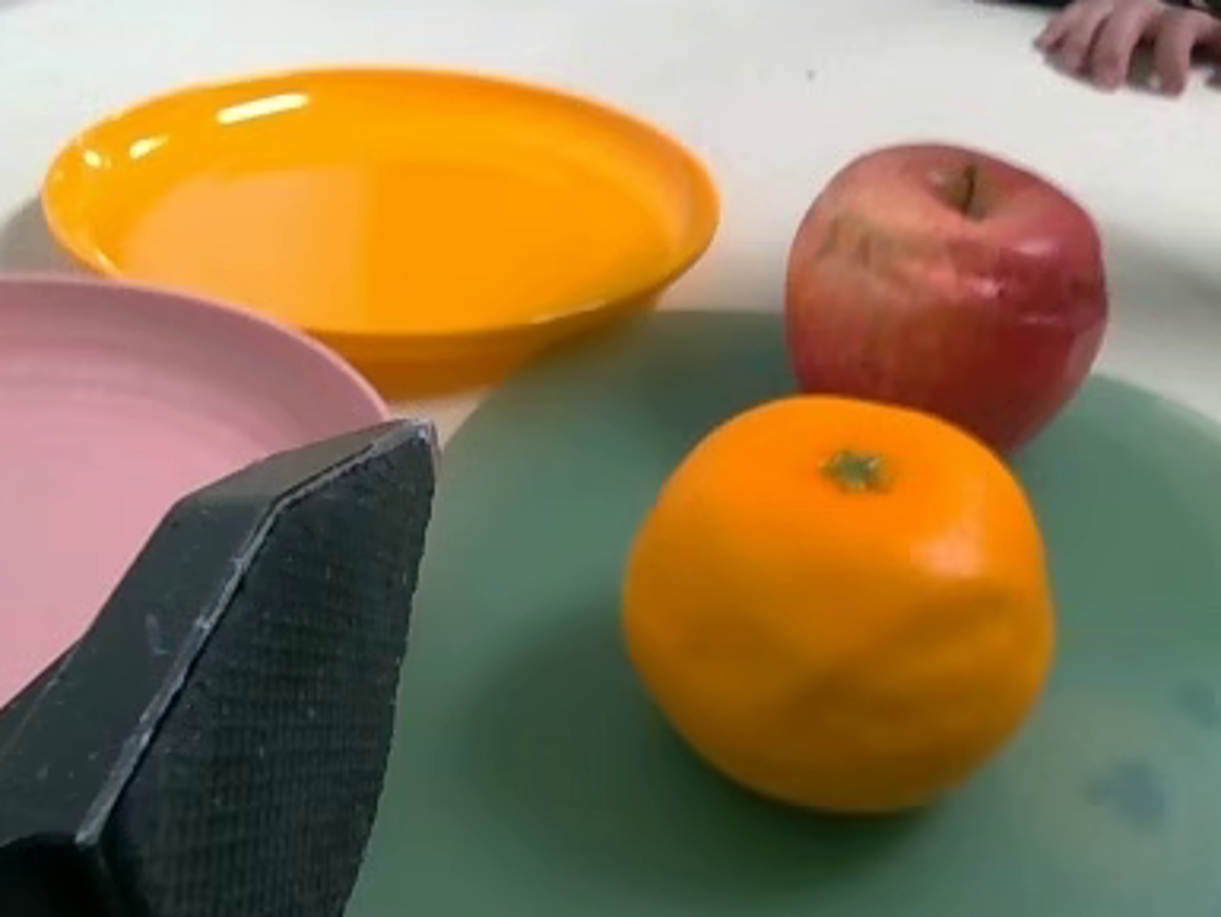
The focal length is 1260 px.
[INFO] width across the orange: 0.070 metres
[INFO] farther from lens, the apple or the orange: the apple
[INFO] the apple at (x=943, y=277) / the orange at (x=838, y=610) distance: 0.106 metres
